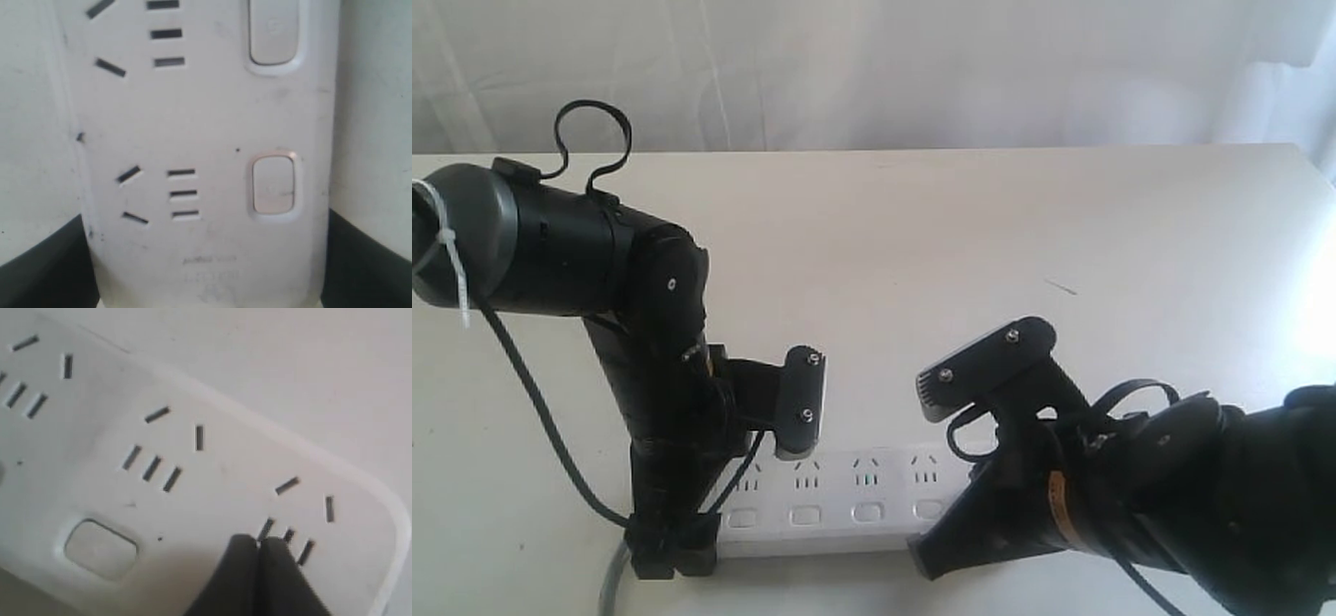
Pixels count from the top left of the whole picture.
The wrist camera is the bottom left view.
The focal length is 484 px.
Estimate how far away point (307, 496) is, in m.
0.14
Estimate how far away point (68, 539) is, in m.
0.13
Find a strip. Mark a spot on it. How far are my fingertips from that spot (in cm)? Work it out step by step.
Where the fingertips would meet: pixel (258, 597), depth ≈ 12.0 cm
Strip: pixel (145, 445), depth ≈ 13.9 cm
Forward = object depth − fingertip depth = 13.9 − 12.0 = 1.9 cm
Right of the fingertips ≈ -3.2 cm
Down from the fingertips ≈ -3.9 cm
Distance = √(forward² + right² + down²) = √(1.9² + (-3.2)² + (-3.9)²) = 5.4 cm
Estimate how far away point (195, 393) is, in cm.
14.4
